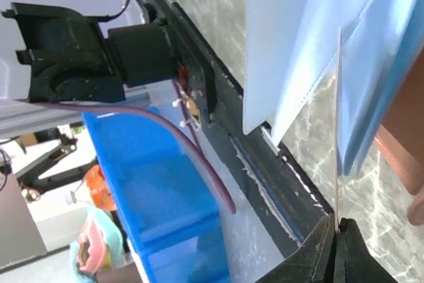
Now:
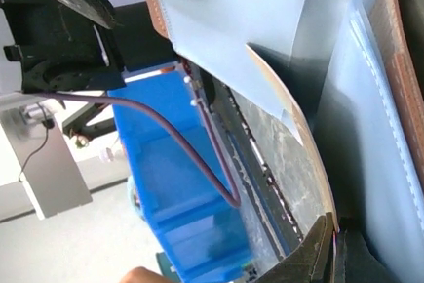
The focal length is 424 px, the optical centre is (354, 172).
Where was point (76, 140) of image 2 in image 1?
[27, 193]
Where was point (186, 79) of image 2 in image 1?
[175, 102]
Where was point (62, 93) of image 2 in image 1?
[64, 103]
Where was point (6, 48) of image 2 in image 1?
[18, 52]
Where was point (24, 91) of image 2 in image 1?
[30, 99]
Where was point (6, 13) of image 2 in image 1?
[19, 23]
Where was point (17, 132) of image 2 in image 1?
out of view
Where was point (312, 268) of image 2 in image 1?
on the gripper
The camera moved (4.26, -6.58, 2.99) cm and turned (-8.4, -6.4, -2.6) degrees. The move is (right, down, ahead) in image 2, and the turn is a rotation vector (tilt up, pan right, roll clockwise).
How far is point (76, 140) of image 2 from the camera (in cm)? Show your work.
Match in image 1: (27, 193)
Lens distortion: too large to triangulate
Depth by eye: about 132.9 cm
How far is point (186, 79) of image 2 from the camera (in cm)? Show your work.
Match in image 1: (175, 102)
Lens distortion: small
Corrected for the turn = (175, 102) rotated by (8.4, 6.4, 2.6) degrees = (228, 33)
Parallax in y = 33 - 79 = -46 px
Pixels from centre = 33 - 172 = -139 px
Depth = (focal length * move down - pixels from centre * move ahead) / parallax = (424 * (-6.58) - (-139) * 2.99) / (-46) = (-2789.92 - (-415.61)) / (-46) = -2374.31 / (-46) = 51.6 cm
